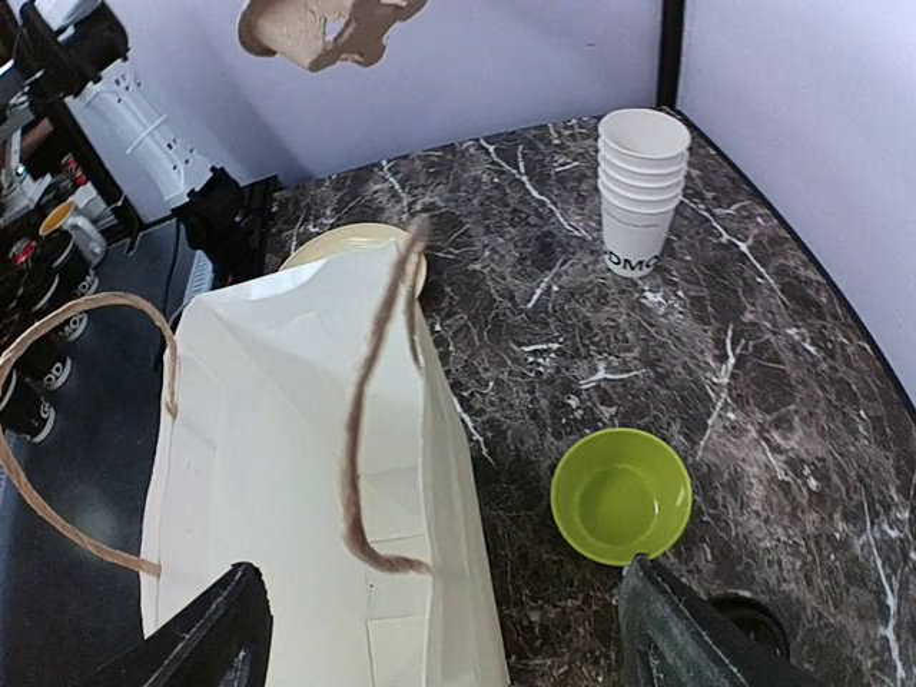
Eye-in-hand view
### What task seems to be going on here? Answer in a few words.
Perhaps packing tableware into a bag

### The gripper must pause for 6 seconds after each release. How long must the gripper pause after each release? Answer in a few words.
6 seconds

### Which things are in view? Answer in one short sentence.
There is a white paper bag with brown handles, a stack of white paper cups, a green bowl, a pale yellow round dish, some mugs, a robot arm and black gripper fingers on and around a dark marbled surface.

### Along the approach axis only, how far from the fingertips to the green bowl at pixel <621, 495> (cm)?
23.2 cm

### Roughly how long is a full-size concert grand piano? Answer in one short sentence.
A concert grand piano is about 2.7 metres long.

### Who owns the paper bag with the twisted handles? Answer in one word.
Unknown

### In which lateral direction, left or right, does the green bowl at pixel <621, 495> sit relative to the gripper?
right

